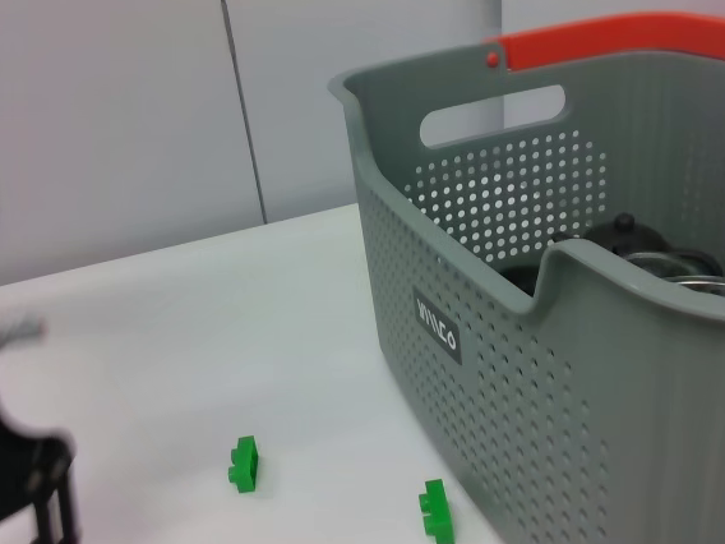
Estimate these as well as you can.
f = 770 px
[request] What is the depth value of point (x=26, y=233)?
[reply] 726 millimeters
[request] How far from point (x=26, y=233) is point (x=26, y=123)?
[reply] 104 millimeters
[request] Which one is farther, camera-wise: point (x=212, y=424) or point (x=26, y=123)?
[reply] point (x=26, y=123)
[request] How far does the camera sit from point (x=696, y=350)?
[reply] 210 millimeters
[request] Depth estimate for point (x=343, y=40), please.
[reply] 745 millimeters
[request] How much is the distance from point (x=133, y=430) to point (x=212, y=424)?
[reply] 52 millimeters
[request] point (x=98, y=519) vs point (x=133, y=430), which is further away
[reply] point (x=133, y=430)
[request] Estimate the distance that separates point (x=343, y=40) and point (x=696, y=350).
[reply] 598 millimeters
